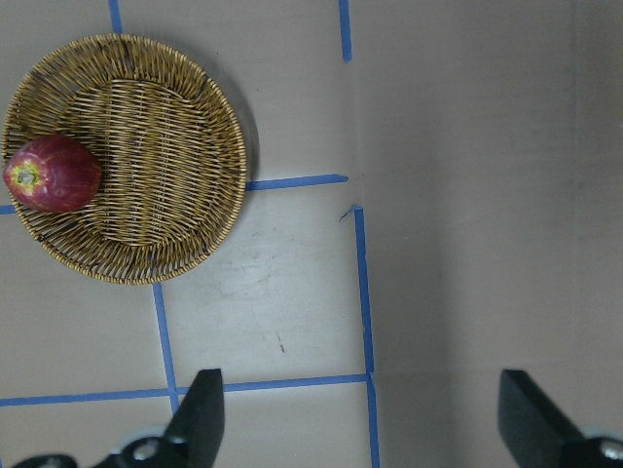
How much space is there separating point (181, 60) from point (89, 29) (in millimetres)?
117

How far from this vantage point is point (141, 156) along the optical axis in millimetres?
492

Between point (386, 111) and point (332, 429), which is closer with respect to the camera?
point (386, 111)

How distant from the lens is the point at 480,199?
504 mm

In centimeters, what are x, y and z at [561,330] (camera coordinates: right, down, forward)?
(28.3, 11.3, 53.3)

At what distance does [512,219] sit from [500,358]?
6.56 inches

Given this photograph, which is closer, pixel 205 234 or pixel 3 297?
pixel 205 234

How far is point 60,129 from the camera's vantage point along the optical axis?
1.582 ft

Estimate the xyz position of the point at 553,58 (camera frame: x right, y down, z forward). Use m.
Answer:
(0.244, -0.183, 0.474)

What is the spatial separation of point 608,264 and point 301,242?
0.351m

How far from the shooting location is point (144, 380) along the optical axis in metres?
0.552

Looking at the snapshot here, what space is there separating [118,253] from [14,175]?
0.129m

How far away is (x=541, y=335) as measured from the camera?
53.4cm

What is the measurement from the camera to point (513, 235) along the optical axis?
1.679 ft

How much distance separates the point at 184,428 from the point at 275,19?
0.447 m

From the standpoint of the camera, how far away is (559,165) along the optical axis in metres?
0.495

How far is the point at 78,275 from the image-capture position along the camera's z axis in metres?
0.527

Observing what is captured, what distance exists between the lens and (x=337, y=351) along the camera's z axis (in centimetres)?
54.1

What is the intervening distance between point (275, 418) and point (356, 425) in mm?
100

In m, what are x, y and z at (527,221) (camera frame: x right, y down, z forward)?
(0.232, -0.013, 0.508)

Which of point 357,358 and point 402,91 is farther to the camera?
point 357,358
